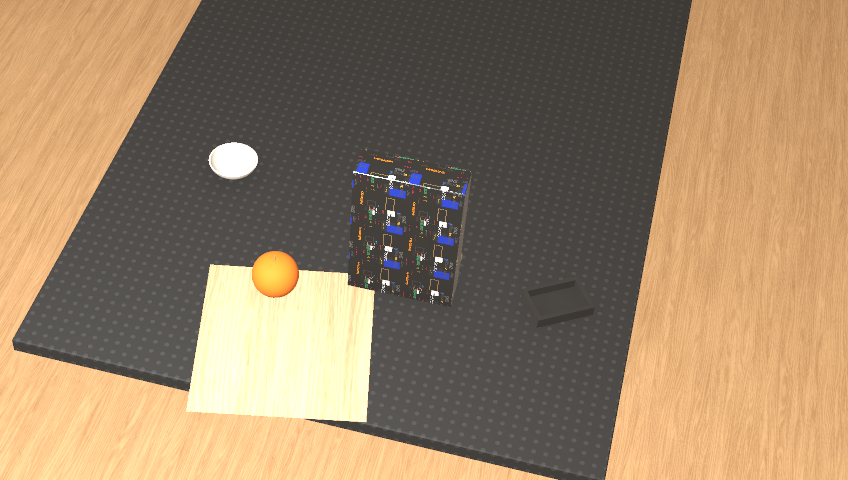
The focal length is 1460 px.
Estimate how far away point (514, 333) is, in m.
2.461
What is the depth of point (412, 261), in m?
2.426
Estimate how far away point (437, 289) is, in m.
2.463
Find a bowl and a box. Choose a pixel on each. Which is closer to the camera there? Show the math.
Bowl: pixel (233, 160), depth ≈ 268.7 cm
Box: pixel (407, 226), depth ≈ 236.8 cm
Depths: 236.8 < 268.7
Answer: box
